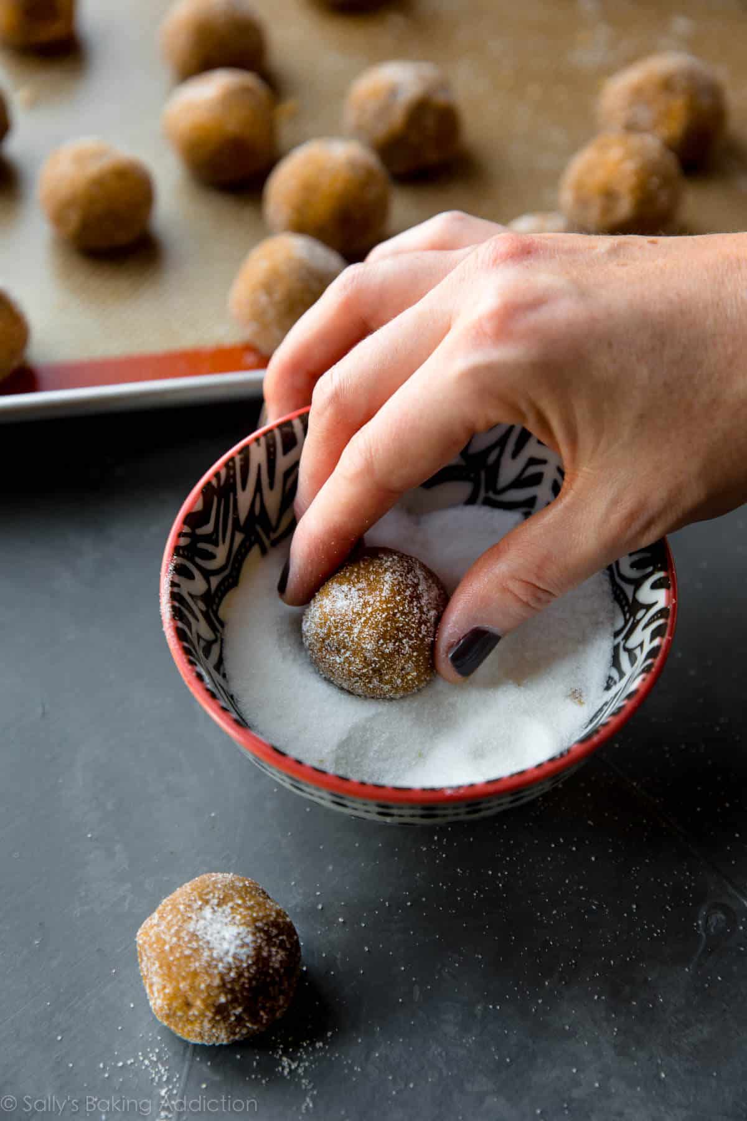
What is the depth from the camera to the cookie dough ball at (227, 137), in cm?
56.4
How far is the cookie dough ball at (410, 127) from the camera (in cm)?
56.9
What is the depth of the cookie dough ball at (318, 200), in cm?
54.3
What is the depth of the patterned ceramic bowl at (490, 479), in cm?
42.4
